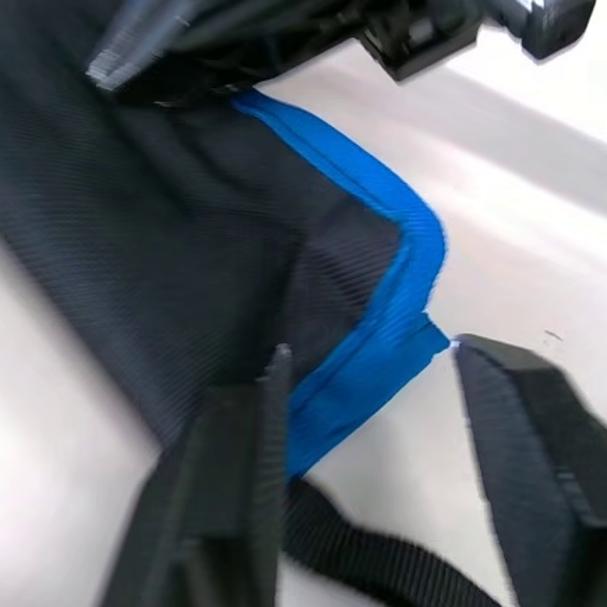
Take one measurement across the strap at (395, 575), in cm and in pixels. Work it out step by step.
Physical span ≈ 1.2 cm
Edge pixels: (380, 602), (413, 544)
Span in pixels = √((413 - 380)² + (602 - 544)²) = 67 px
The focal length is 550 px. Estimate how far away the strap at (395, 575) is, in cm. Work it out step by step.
Depth = focal length × physical span / span in pixels = 550 × 1.2 / 67 = 9.9 cm
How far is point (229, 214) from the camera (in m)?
0.130
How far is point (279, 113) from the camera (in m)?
0.153
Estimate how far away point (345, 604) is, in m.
0.096
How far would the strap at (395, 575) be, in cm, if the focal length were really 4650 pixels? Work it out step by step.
Depth = focal length × physical span / span in pixels = 4650 × 1.2 / 67 = 83.3 cm
